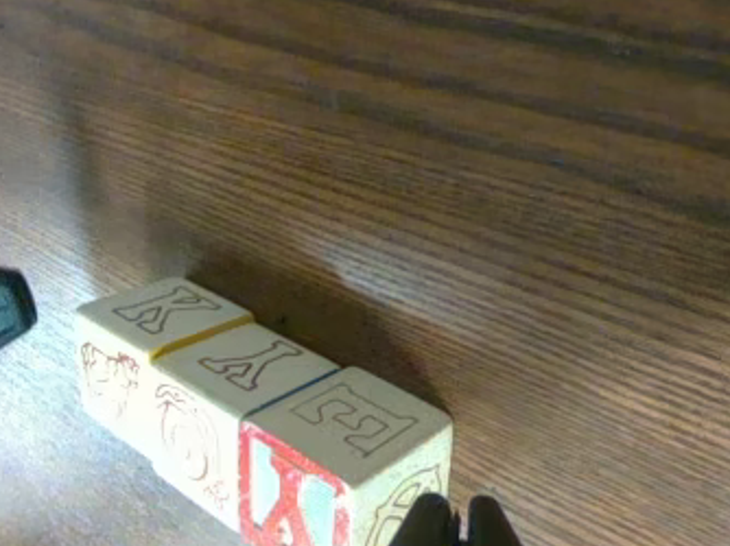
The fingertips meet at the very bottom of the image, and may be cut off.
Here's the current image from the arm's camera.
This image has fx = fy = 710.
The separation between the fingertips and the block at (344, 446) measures 2 inches.
